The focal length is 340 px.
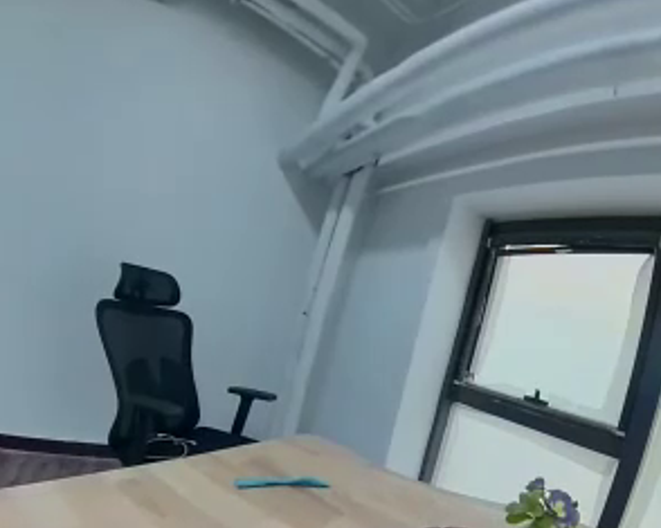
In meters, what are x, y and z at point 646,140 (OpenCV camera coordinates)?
(0.985, -0.502, 0.848)

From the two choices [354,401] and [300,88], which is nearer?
[354,401]

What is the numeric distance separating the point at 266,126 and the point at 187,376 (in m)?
1.536

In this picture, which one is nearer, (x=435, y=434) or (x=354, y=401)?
(x=435, y=434)

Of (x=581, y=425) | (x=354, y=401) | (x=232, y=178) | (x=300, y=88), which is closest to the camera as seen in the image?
(x=581, y=425)

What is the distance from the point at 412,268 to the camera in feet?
5.325

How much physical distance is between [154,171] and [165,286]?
707 mm

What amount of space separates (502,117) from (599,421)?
125.1cm

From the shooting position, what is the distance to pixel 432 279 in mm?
1476

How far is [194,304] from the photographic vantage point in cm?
200.7

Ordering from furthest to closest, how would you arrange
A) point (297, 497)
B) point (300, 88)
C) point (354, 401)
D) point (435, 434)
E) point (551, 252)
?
point (300, 88), point (354, 401), point (435, 434), point (551, 252), point (297, 497)

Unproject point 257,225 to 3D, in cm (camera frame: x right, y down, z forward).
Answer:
(-44.5, -23.7, 220.4)

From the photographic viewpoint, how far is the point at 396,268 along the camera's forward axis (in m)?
1.728

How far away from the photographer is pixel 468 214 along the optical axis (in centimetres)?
158.0

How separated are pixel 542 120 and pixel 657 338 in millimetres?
919

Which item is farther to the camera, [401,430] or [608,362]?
[401,430]

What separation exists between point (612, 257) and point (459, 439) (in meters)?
1.075

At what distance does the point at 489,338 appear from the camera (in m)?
1.445

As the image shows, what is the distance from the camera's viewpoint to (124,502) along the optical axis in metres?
0.386

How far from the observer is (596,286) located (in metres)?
1.087

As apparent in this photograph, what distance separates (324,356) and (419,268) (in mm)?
823

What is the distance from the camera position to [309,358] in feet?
6.029

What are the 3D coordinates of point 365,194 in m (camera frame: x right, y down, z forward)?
(0.187, -0.396, 1.988)
